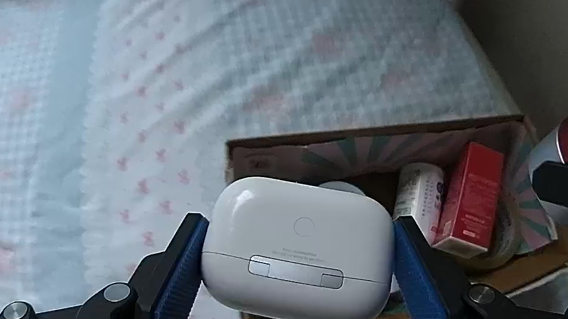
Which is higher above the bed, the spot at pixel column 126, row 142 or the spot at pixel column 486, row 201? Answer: the spot at pixel column 486, row 201
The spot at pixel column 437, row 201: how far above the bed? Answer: 46 mm
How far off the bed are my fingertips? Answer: 240 mm
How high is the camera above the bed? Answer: 370 mm
